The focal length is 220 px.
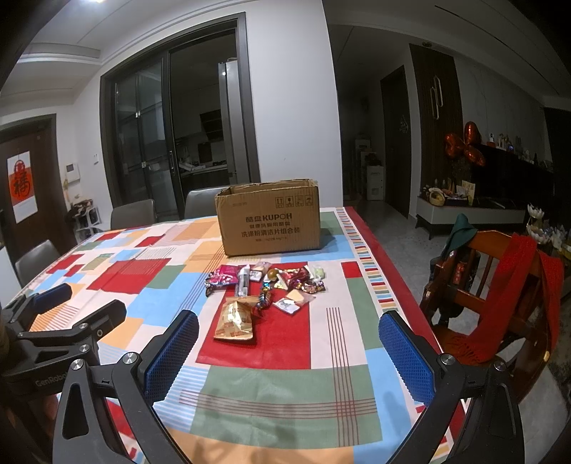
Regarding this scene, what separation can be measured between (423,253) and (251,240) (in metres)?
1.91

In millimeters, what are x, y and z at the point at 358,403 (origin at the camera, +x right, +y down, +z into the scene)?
(77, 175, 190)

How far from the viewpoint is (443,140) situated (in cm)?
186.7

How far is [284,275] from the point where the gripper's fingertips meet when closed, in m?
0.28

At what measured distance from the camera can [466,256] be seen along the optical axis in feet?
1.45

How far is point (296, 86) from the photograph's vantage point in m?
1.24

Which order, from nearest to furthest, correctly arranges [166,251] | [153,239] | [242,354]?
[242,354] < [166,251] < [153,239]

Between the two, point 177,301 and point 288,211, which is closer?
point 177,301

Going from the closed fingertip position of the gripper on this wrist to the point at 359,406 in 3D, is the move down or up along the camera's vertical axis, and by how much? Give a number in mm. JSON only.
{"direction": "down", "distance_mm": 140}

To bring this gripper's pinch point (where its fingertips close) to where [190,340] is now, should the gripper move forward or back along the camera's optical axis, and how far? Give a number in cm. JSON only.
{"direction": "back", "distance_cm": 3.3}

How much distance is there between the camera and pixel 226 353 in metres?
0.27

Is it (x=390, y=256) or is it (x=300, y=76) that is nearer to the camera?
(x=300, y=76)

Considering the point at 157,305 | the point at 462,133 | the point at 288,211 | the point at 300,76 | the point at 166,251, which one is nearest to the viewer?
the point at 157,305

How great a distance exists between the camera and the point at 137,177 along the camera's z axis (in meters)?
1.67

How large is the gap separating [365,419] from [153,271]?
557mm

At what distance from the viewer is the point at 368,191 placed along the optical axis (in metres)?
3.52

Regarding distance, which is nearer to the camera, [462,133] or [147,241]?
[147,241]

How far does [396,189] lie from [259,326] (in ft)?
10.69

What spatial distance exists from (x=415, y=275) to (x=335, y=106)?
1418 mm

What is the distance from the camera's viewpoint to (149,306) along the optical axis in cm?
36.7

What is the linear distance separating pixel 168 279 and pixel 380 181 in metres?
3.66

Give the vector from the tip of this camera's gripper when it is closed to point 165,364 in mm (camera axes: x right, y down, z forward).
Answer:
(-51, 12, -60)

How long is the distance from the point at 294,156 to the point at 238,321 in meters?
1.40

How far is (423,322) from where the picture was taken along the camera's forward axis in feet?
0.91

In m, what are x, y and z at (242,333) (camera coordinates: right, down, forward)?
(-0.064, 0.122, 0.284)

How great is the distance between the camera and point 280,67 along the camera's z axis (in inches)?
46.29

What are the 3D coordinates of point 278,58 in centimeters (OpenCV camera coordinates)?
(-7.4, -133.4, 113.9)
